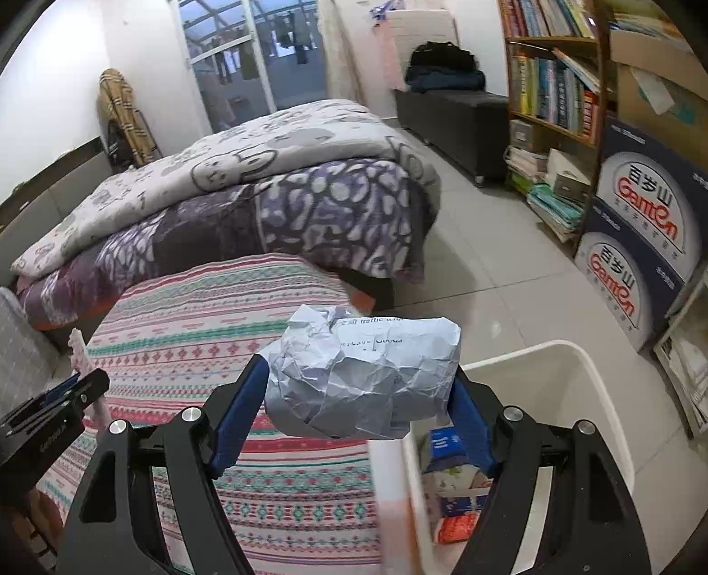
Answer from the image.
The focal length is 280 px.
How far from the white bin at pixel column 557, row 359 is the point at column 501, row 342? Answer in cm. Digits only.
Answer: 32.2
what depth is the white bin at pixel column 557, row 359 at
Answer in cm. Digits only.
Answer: 24.9
How far off is the point at column 419, row 407 from whoever took this picture? Answer in cm. Digits only.
Answer: 9.2
How far away does the point at column 510, row 253 sit from the point where this was shot? Answer in cm. Digits only.
Answer: 75.7
Of the two, the point at column 569, row 432 and the point at column 337, row 298, which one is farther back?
Answer: point at column 337, row 298
